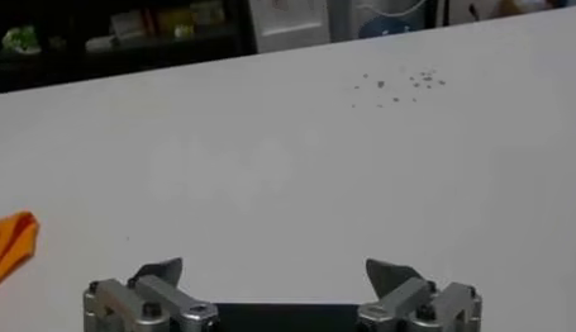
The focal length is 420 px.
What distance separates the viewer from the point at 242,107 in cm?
52.6

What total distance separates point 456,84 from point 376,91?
9.0 cm

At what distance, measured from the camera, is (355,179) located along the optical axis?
38.9cm

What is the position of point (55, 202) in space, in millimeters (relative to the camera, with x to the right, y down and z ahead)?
(-248, 38, 421)

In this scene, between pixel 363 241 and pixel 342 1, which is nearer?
pixel 363 241

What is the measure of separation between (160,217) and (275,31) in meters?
1.413

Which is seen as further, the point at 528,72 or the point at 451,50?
the point at 451,50

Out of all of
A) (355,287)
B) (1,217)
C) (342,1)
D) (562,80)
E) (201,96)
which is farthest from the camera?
(342,1)

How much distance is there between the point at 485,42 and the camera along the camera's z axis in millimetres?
570

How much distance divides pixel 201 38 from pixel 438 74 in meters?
1.395

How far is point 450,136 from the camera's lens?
421 mm

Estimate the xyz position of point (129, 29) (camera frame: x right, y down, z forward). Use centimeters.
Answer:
(-73.5, -63.0, 186.2)

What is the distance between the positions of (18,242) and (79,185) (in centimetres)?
9.1

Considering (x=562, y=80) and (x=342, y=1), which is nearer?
(x=562, y=80)

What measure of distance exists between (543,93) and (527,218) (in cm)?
19.7

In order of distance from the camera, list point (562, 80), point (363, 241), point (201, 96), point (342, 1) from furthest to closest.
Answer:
1. point (342, 1)
2. point (201, 96)
3. point (562, 80)
4. point (363, 241)

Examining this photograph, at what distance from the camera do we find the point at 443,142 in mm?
415

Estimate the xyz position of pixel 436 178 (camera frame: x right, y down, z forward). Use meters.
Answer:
(0.130, 0.011, 0.377)

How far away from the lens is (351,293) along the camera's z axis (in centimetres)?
29.4

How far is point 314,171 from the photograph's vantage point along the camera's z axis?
1.328ft

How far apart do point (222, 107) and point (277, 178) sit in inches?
6.83

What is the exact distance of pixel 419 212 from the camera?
346 mm

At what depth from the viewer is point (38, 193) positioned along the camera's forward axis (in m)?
0.438
